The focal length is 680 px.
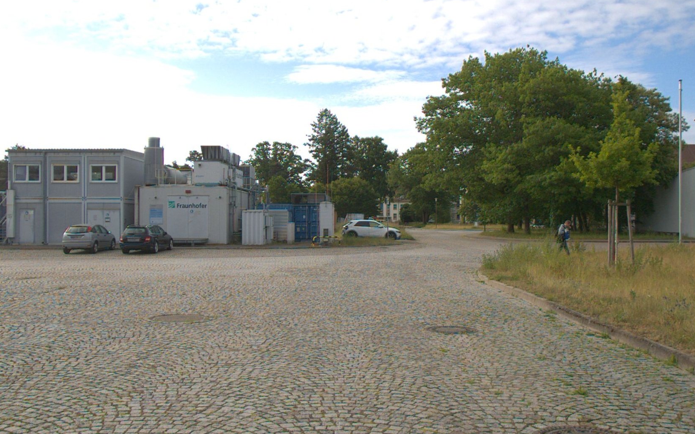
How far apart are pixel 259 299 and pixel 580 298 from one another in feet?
20.6

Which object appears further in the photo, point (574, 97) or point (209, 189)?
point (574, 97)

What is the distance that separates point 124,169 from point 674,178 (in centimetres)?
4373

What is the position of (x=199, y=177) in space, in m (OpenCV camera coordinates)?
(-9.31, -2.33, 42.48)

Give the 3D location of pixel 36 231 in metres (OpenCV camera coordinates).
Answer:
(-19.63, 0.87, 42.60)

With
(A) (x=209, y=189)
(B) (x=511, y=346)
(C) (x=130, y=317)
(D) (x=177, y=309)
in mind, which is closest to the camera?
(B) (x=511, y=346)

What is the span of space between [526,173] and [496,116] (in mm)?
8038

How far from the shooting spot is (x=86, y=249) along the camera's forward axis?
117 feet

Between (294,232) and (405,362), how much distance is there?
37.5 metres

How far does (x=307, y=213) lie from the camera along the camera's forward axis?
158 ft

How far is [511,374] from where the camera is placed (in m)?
6.93

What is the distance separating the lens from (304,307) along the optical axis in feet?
41.9

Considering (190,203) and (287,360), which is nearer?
(287,360)

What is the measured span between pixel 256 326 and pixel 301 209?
3823cm

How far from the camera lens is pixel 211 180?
139 feet

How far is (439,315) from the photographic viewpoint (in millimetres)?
11528

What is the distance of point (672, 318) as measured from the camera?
974cm

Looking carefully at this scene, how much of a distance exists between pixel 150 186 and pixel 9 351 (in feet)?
121

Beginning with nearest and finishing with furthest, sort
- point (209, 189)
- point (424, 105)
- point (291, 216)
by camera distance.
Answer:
point (209, 189)
point (291, 216)
point (424, 105)

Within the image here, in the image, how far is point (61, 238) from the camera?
140ft

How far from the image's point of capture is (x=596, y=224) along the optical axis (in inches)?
2660

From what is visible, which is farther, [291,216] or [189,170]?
[291,216]

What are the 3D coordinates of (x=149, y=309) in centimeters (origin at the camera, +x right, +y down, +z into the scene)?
(-347, 155, 1189)
